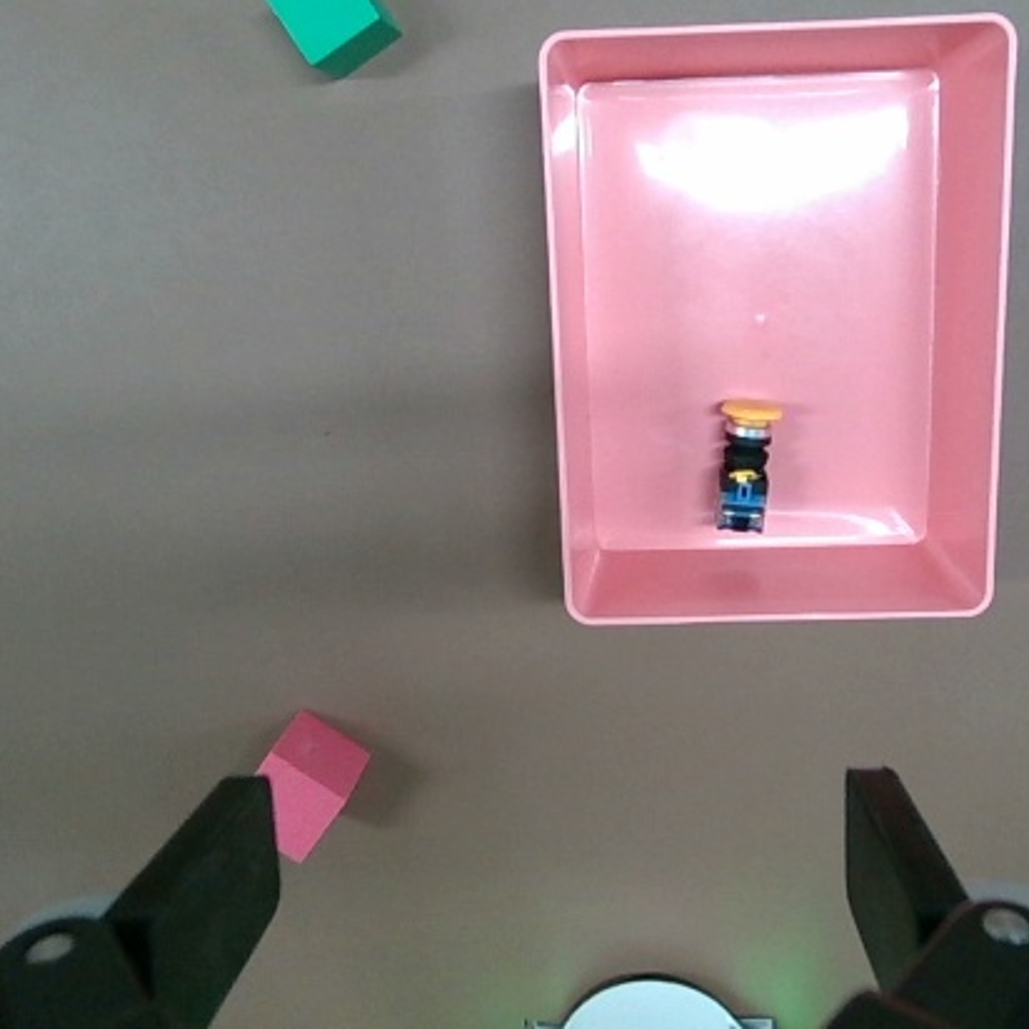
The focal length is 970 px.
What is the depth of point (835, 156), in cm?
58.6
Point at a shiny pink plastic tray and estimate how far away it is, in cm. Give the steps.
Location: (777, 198)
Endpoints: (778, 25), (791, 617)
Span in the image = √((791 - 778)² + (617 - 25)²) = 592 px
Actual span ≈ 32.6 cm
Distance from the camera = focal length × actual span / span in the image = 970 × 32.6 / 592 = 53.4 cm
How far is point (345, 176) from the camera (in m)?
0.601
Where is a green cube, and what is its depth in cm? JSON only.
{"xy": [328, 6], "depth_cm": 53.3}
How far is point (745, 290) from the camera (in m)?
0.607
